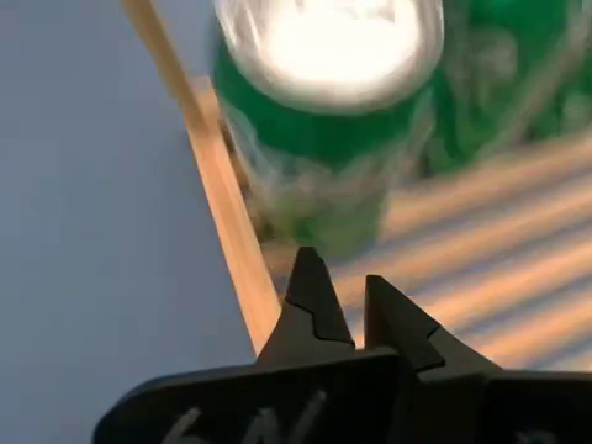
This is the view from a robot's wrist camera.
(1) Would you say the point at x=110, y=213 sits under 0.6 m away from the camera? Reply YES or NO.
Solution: YES
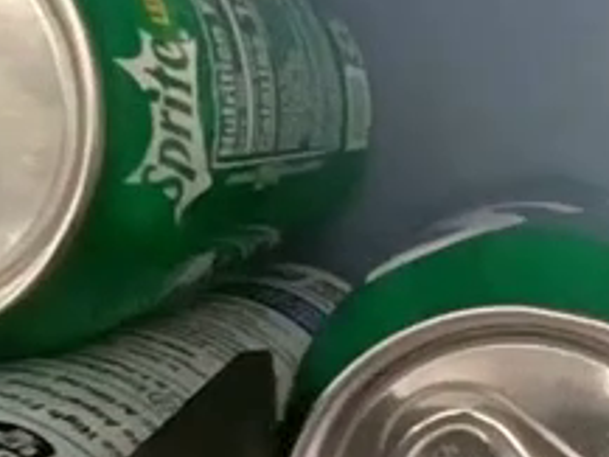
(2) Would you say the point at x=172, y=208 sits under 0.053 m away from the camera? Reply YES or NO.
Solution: NO
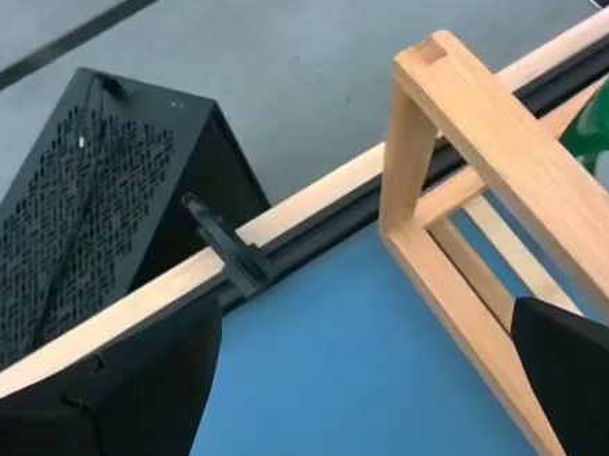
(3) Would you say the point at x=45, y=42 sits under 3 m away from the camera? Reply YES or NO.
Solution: YES
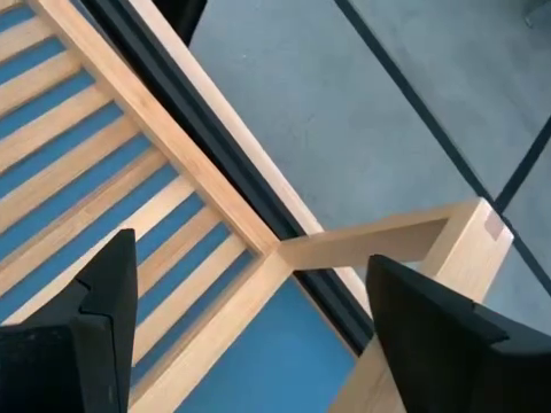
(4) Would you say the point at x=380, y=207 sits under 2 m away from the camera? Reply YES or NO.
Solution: YES
